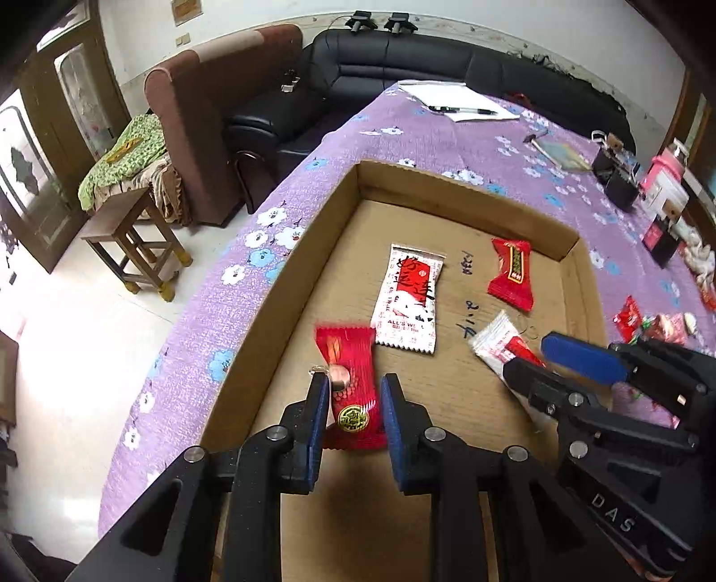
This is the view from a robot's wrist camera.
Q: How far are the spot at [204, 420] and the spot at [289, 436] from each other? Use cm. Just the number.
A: 9.2
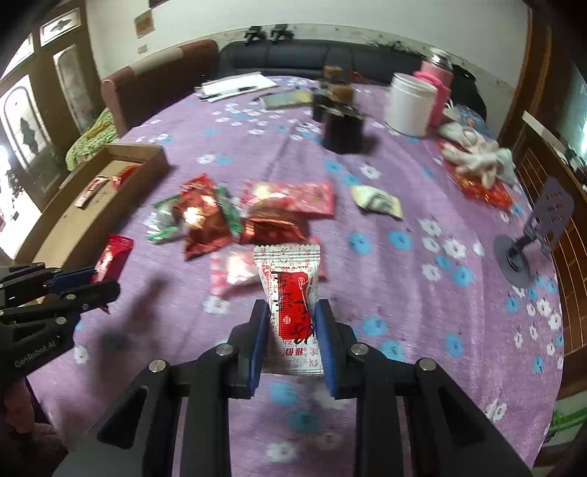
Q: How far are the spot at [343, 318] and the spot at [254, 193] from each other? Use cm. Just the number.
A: 15.0
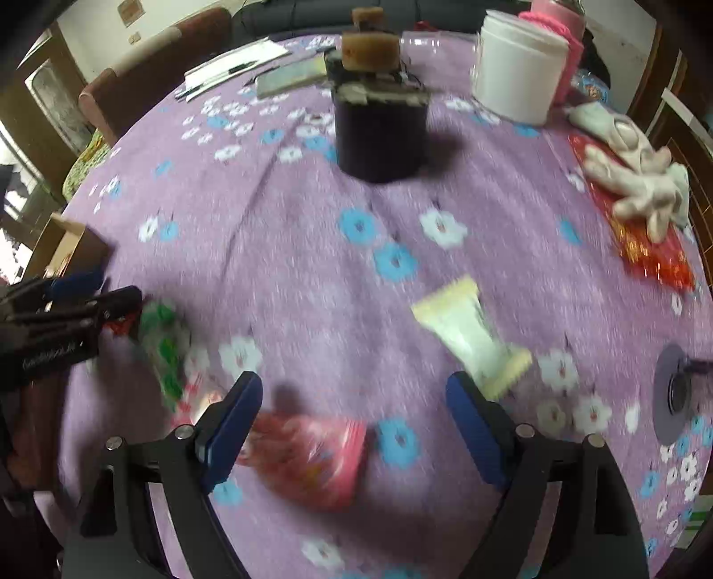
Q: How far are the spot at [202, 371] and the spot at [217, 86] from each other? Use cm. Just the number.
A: 42.9
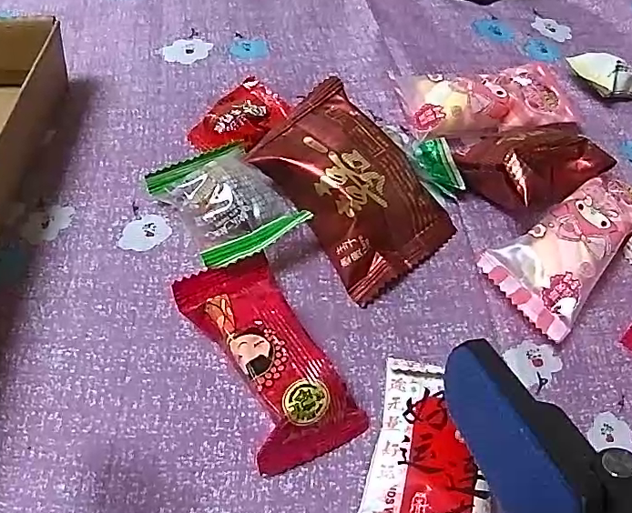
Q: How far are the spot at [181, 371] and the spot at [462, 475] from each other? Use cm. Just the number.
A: 8.7
